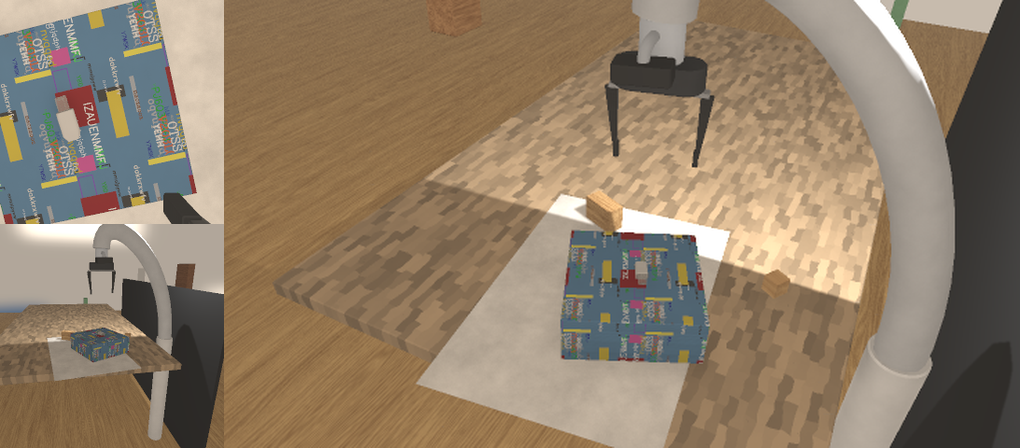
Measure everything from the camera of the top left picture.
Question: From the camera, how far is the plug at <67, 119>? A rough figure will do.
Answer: 31 centimeters

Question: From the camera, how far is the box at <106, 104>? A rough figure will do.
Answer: 33 centimeters

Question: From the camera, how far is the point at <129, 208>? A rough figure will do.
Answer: 43 centimeters

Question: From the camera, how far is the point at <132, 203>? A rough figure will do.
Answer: 34 centimeters

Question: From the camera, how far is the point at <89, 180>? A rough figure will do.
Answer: 34 centimeters

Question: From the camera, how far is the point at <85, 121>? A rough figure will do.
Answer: 33 centimeters

